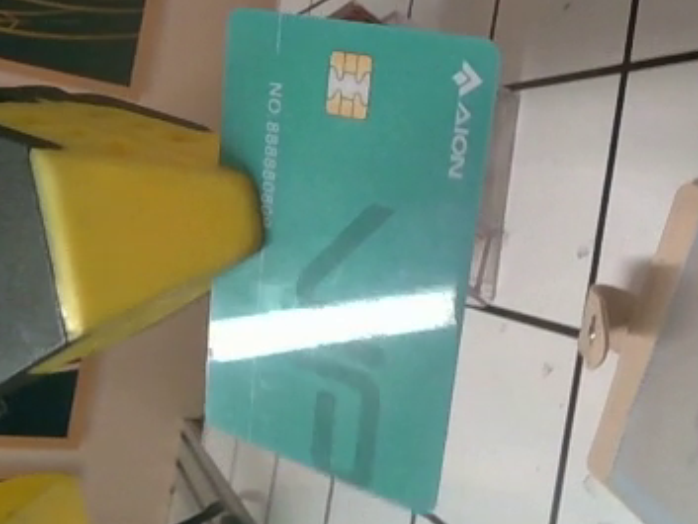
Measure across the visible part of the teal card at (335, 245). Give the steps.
True size ≈ 8.2 cm
Opposite edges: (304, 462), (367, 24)
Apparent size = √((367 - 304)² + (462 - 24)²) = 443 px
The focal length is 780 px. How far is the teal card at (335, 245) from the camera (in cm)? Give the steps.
Depth = focal length · true size / apparent size = 780 · 8.2 / 443 = 14.4 cm
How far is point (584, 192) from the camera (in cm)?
29.7
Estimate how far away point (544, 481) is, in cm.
29.2
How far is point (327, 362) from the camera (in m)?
0.145
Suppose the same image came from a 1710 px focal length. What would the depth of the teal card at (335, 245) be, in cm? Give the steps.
Depth = focal length · true size / apparent size = 1710 · 8.2 / 443 = 31.7 cm
